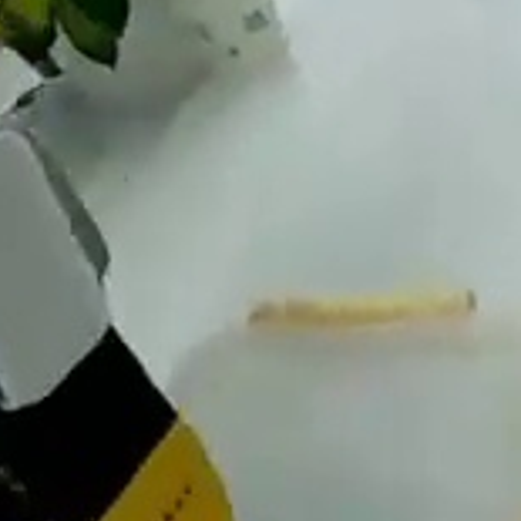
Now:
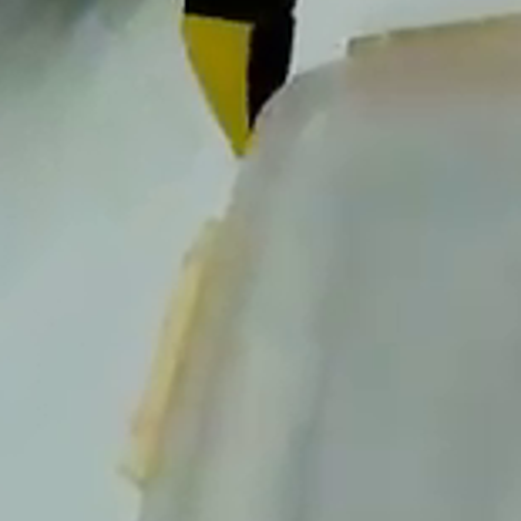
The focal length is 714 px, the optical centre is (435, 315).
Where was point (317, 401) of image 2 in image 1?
out of view
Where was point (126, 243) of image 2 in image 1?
hidden
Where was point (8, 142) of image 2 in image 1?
hidden
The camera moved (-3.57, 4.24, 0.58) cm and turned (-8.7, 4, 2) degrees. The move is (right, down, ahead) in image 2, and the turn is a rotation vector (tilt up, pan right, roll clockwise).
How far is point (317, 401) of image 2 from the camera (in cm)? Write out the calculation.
In image 1: out of view, so can't triangulate
Estimated depth: about 13.7 cm
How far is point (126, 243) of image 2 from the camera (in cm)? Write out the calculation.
In image 1: hidden, so can't triangulate
Estimated depth: about 27.3 cm
